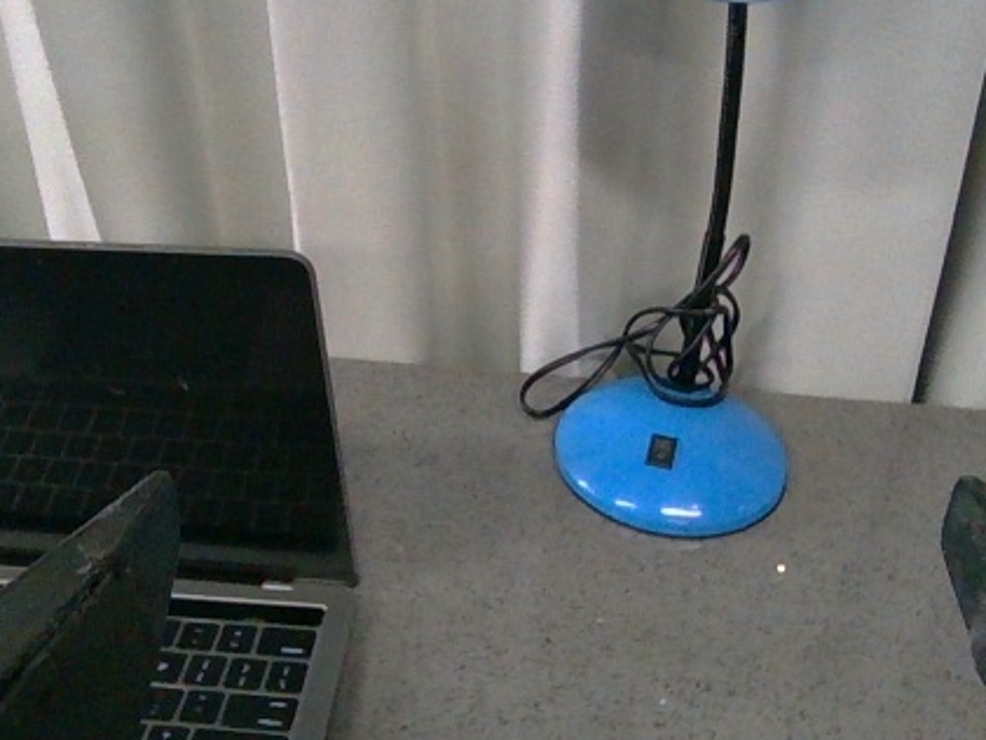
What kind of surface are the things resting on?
They are on a grey, speckled flat surface.

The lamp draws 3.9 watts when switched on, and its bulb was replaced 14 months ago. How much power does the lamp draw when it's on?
3.9 watts

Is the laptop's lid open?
Yes, the laptop's lid is open.

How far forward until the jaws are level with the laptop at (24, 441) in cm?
For the fingertips to be even with the laptop at (24, 441), the arm must advance 25.1 cm.

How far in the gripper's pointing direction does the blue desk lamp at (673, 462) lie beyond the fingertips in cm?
Measured along the approach axis, the fingertips are short of the blue desk lamp at (673, 462) by 32.9 cm.

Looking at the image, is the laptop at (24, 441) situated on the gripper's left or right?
From the hand's current position, the laptop at (24, 441) is to the left.

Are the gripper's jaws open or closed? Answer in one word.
Open

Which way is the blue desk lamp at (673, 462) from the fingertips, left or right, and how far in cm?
The left/right gap between the gripper fingers and the blue desk lamp at (673, 462) measures 10.6 cm to the right.

